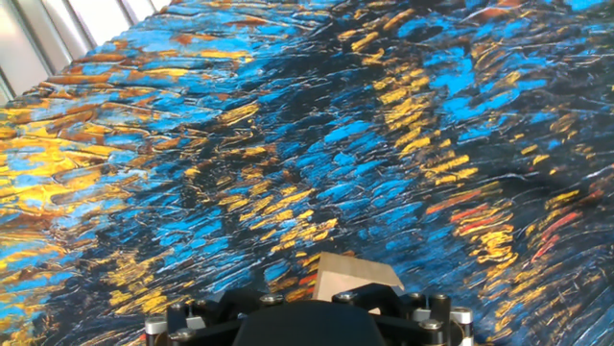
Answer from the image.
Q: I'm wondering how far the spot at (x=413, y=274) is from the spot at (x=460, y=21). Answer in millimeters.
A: 210 mm
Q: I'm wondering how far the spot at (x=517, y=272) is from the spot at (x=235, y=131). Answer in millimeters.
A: 263 mm
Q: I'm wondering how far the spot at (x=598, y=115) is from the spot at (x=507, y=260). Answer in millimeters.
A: 139 mm
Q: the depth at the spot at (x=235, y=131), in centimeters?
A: 35.9 cm
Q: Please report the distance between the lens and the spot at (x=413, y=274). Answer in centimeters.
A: 36.4 cm
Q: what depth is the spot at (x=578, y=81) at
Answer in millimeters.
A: 353 mm
